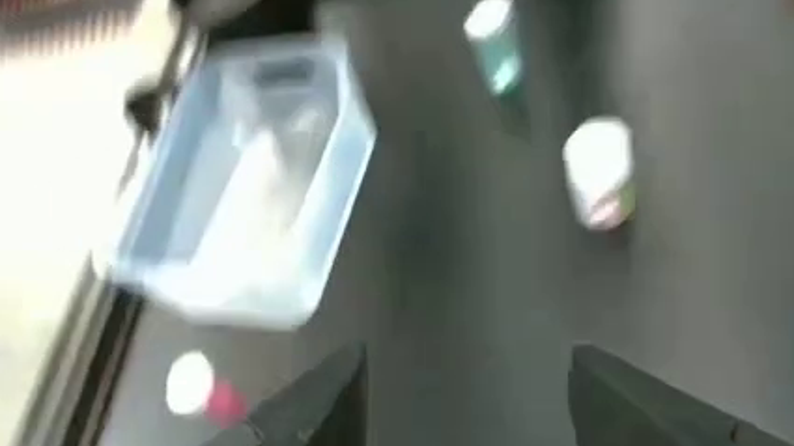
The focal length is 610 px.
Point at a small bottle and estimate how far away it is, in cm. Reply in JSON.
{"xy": [600, 167], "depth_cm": 33.5}
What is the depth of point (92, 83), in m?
2.425
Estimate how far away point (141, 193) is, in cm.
44.6
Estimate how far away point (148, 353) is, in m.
0.449
